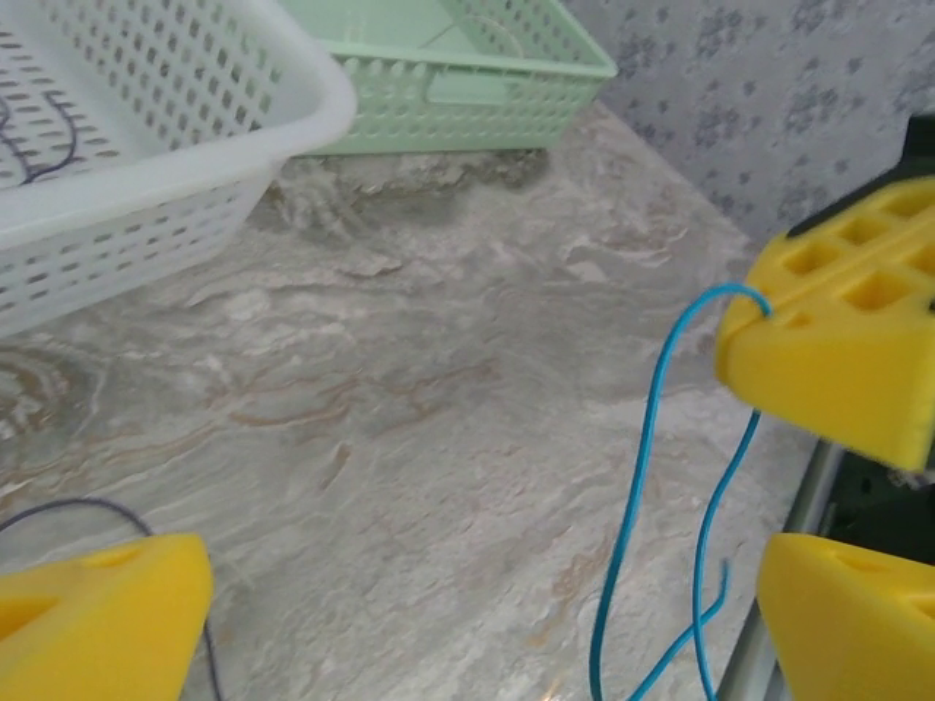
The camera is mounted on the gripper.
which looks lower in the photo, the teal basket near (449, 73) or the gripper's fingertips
The gripper's fingertips are lower in the photo.
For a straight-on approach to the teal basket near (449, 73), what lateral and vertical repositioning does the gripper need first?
Shift it 2.0 centimeters to the left and 7.4 centimeters up.
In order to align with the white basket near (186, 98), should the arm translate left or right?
My answer: left.
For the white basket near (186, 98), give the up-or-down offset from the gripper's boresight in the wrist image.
6.4 centimeters up in the wrist view.
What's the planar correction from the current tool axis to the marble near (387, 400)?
To line the gripper up with the marble near (387, 400) in its own frame, it should move 4.6 centimeters to the left and 7.2 centimeters down.
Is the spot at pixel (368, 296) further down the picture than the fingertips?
No.
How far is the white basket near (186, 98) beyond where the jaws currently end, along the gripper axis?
About 22.7 centimeters along the axis.
